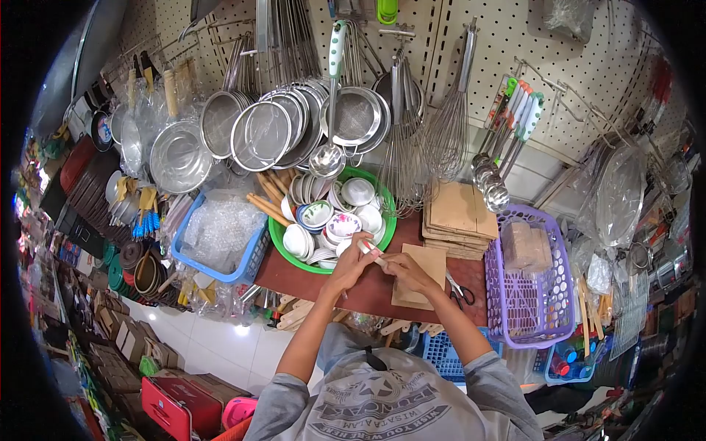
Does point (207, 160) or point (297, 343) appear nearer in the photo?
point (297, 343)

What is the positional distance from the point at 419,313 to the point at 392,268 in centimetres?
27.0

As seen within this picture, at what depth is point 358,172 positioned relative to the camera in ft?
2.206

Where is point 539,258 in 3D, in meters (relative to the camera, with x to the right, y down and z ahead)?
(0.577, 0.117, 0.561)

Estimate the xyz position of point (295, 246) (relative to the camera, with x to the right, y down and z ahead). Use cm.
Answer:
(-16.8, 6.0, 55.6)

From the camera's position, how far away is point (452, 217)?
556mm

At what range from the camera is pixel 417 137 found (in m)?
0.485

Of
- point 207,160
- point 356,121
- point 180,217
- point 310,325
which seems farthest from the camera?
point 180,217

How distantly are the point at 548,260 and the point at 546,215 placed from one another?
0.173 meters

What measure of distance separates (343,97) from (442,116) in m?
0.235

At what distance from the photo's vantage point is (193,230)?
1.764 feet

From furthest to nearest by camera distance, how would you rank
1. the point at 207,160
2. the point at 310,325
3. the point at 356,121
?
1. the point at 207,160
2. the point at 310,325
3. the point at 356,121

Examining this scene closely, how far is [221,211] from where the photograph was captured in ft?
1.829

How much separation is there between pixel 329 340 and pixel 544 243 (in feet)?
2.748

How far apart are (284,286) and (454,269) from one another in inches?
20.76

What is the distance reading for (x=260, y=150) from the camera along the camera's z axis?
1.145 feet

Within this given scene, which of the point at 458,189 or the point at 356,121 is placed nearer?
the point at 356,121

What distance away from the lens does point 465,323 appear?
378 mm

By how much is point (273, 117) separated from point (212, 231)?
395 millimetres

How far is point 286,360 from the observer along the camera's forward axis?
36.4cm

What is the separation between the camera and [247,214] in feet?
1.932

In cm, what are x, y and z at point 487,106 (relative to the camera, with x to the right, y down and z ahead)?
(28.3, -26.2, 40.4)

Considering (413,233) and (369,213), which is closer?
(369,213)
